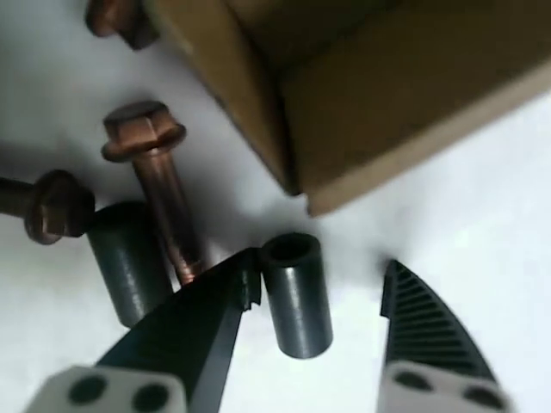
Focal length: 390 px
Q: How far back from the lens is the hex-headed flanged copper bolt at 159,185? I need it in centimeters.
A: 11.0
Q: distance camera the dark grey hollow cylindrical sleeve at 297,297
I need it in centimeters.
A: 12.4
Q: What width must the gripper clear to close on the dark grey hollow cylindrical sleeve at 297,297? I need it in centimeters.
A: 2.0
